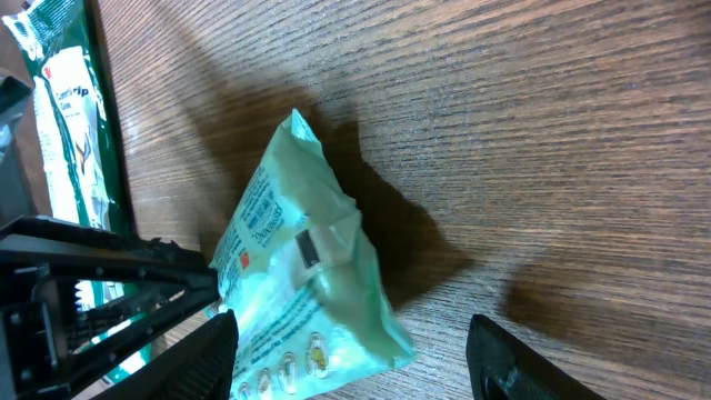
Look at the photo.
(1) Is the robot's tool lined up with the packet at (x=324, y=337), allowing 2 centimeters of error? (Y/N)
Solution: Y
